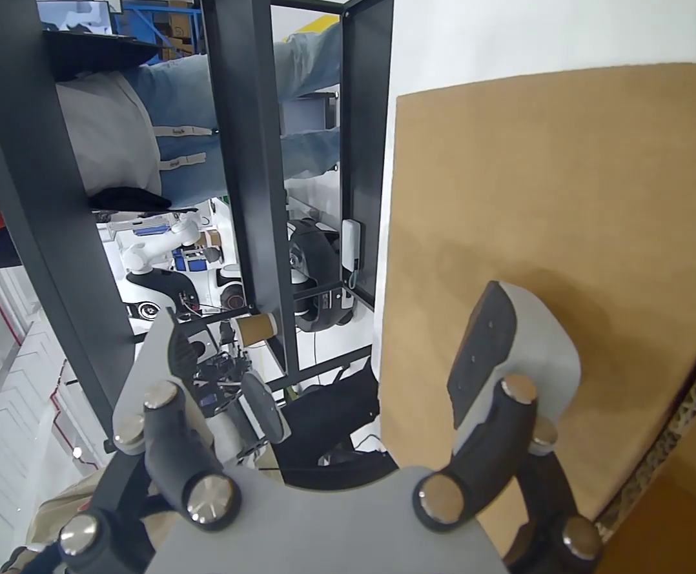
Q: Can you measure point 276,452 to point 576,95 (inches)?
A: 35.8 inches
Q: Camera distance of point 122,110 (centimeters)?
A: 61.2 centimeters
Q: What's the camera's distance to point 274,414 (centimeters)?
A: 25.1 centimeters
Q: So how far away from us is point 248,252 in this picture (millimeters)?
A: 733 millimeters
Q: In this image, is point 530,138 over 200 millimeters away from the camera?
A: No
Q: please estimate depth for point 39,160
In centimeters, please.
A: 42.6 centimeters
